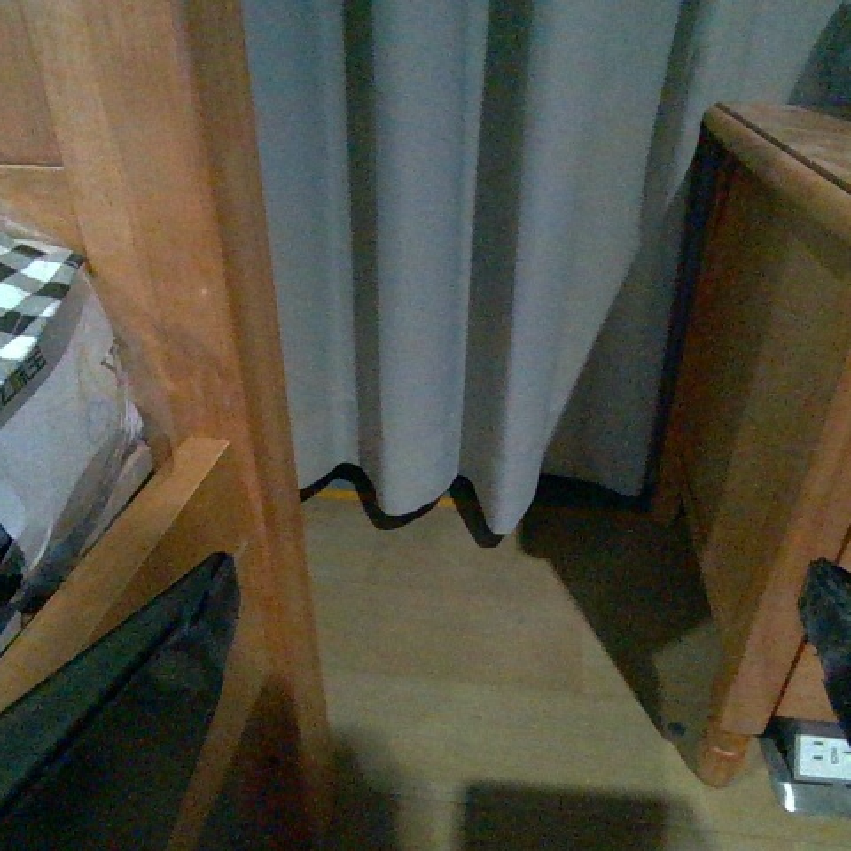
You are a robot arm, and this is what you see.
[INFO] the nightstand at pixel <827, 355> horizontal offset from tool tip (cm; positive means right): +21.4
[INFO] gripper advance to level with the nightstand at pixel <827, 355> (cm): 30.9
